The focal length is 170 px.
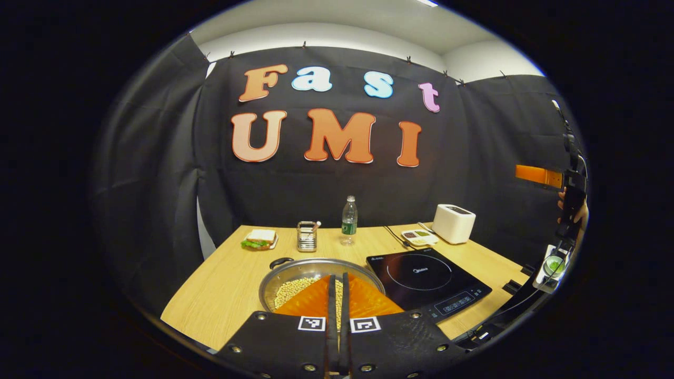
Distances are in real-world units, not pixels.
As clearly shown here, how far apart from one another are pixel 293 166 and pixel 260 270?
60.4 cm

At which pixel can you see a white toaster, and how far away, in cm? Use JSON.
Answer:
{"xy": [453, 223], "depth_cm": 58.7}

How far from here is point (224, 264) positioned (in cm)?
41.6

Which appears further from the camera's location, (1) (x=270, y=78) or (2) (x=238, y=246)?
(1) (x=270, y=78)

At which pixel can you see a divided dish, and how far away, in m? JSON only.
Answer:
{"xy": [418, 237], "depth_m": 0.665}

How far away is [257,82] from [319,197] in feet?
2.809

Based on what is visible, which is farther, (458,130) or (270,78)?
(458,130)

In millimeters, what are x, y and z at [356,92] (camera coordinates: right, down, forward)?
(117, -631, 787)

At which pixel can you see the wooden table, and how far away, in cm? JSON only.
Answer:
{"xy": [227, 284], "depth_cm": 32.6}

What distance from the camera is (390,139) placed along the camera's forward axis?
87.4 centimetres

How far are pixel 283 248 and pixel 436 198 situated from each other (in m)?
0.971

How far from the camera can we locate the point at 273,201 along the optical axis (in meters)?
0.894

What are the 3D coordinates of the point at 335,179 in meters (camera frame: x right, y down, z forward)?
(-0.001, -0.076, 0.904)

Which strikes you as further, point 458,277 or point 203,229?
point 203,229

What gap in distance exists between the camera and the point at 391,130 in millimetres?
861

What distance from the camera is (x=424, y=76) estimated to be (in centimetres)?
75.8

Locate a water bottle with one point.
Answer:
(349,221)

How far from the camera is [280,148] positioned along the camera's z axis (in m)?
0.825

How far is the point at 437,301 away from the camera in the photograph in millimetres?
250

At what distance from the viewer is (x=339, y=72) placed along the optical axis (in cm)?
74.1

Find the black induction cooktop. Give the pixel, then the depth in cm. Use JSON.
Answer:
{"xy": [427, 276], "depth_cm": 35.6}

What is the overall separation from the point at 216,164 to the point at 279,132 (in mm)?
438

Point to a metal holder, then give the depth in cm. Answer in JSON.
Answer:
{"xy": [306, 236], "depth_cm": 61.7}
